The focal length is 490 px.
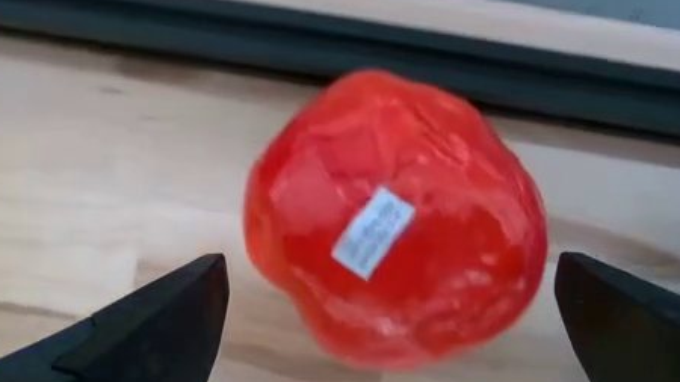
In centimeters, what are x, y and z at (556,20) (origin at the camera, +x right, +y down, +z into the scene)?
(8.0, -6.3, 17.9)

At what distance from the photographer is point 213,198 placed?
0.177 metres

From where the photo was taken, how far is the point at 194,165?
0.587 feet

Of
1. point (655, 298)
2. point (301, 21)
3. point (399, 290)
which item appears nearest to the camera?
point (655, 298)

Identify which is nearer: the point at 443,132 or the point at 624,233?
the point at 443,132

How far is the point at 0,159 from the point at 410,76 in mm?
152

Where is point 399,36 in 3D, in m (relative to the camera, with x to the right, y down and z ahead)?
(0.020, -0.052, 0.164)

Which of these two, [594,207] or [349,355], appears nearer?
[349,355]

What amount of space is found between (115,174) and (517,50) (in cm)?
14.8

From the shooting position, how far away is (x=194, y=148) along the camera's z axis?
180mm

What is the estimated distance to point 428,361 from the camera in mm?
121

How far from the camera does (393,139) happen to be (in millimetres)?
113

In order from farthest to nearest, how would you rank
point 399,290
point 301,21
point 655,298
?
1. point 301,21
2. point 399,290
3. point 655,298

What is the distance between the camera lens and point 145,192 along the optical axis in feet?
0.584

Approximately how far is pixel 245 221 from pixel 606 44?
14.3cm

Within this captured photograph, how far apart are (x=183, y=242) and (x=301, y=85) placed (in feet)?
0.232

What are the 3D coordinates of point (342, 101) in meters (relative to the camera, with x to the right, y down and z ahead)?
(0.001, -0.022, 0.122)

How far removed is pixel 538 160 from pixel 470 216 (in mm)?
81

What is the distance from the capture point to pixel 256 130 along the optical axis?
0.180 meters

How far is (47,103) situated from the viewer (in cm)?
18.3

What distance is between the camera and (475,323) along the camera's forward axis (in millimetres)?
114

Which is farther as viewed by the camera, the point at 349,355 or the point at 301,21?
the point at 301,21

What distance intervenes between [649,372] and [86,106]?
189mm
